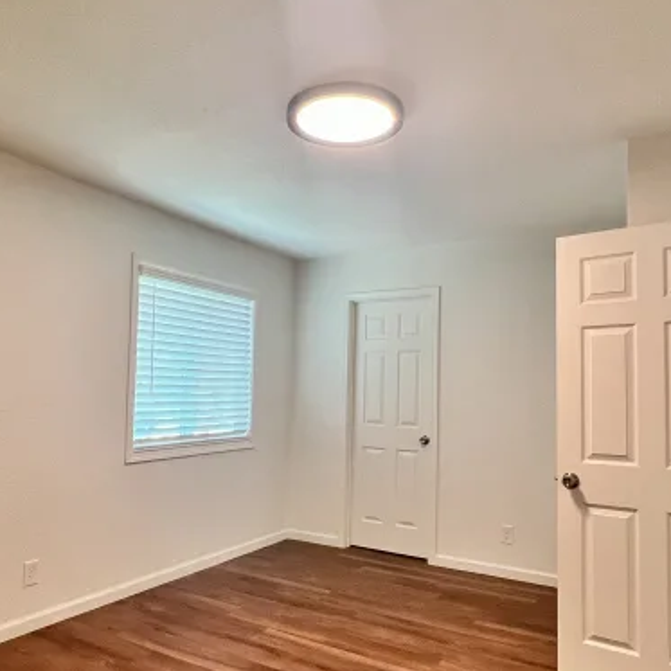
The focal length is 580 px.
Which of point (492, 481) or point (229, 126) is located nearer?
point (229, 126)

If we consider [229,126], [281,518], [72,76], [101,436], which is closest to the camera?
[72,76]

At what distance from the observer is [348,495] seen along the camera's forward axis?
463 centimetres

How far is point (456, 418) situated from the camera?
13.9 ft

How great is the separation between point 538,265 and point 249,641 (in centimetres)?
300

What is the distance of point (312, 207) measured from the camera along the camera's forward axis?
3596 mm

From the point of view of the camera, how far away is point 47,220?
3.00 meters

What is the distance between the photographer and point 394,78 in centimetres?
215

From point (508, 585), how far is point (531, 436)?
3.30 feet

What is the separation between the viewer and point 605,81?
2.18 metres

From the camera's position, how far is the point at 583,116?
8.00ft

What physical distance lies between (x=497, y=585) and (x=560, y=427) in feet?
5.72

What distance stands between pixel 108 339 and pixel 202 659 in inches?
70.8

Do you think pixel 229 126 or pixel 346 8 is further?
pixel 229 126

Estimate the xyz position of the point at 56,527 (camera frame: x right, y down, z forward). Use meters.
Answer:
(-1.49, 1.03, 2.95)

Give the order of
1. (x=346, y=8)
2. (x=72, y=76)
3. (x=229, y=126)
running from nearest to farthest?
1. (x=346, y=8)
2. (x=72, y=76)
3. (x=229, y=126)

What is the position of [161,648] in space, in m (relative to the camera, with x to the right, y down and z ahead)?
(-0.84, 1.52, 2.66)

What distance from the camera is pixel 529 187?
10.7 ft

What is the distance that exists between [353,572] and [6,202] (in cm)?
310

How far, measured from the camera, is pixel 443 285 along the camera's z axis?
174 inches

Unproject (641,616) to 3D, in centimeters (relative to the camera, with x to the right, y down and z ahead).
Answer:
(122, 113, 230)

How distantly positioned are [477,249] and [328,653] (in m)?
2.90

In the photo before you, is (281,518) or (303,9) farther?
(281,518)
